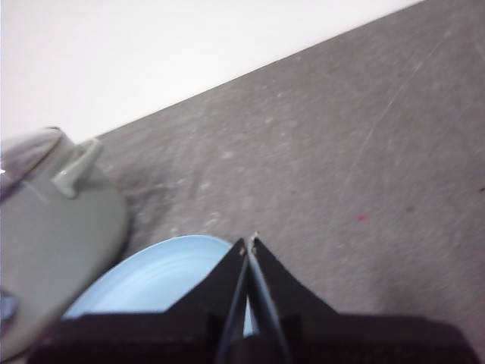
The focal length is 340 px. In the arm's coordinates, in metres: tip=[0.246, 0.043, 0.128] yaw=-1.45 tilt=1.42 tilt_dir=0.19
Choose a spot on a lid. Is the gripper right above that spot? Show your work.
Lid: at (24, 151)
Going straight down, the gripper lands: below the image
Gap right in the image ≈ -0.289 m
Gap up in the image ≈ 0.277 m
Image right, in the arm's axes = (cos(yaw), sin(yaw)) = (cos(-1.45), sin(-1.45)) = (0.121, -0.993)
Image up, in the arm's axes = (-sin(yaw), cos(yaw)) = (0.993, 0.121)
Move = gap right × image right + gap up × image up = -0.289 × (0.121, -0.993) + 0.277 × (0.993, 0.121) = (0.240, 0.320) m
Goal = tip + move = (0.246, 0.043) + (0.240, 0.320) = (0.486, 0.363) m
Length of the move = √(0.240² + 0.320²) = 0.400 m
Lined up (within 0.02 m)? 0.400 ≥ 0.02, so no
